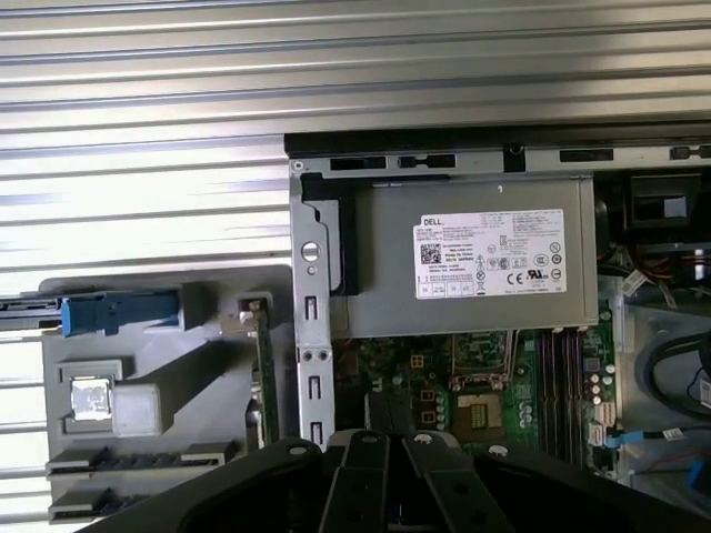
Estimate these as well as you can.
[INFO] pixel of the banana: No banana visible
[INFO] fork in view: 0
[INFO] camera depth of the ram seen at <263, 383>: 0.299 m
